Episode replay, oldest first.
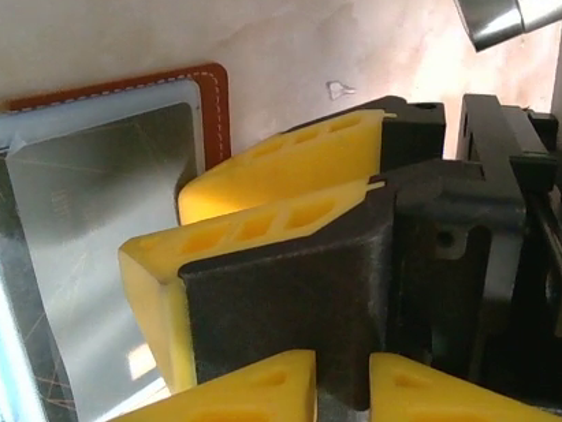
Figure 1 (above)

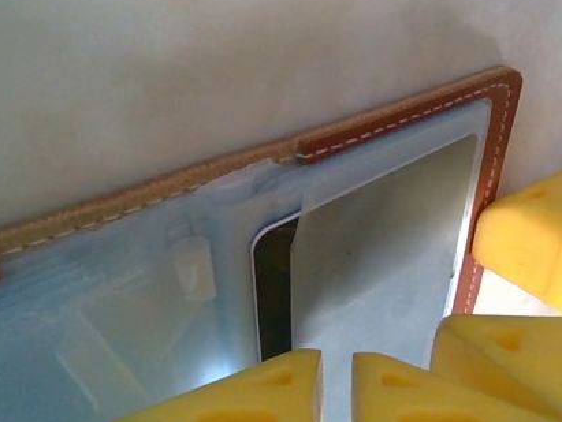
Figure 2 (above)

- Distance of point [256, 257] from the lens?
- 8.9 cm
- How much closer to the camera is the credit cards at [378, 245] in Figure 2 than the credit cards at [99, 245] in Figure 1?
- 3.2 cm
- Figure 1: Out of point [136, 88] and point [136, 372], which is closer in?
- point [136, 88]
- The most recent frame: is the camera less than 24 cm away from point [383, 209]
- yep
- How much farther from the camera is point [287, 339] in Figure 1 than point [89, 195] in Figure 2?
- 2.1 cm
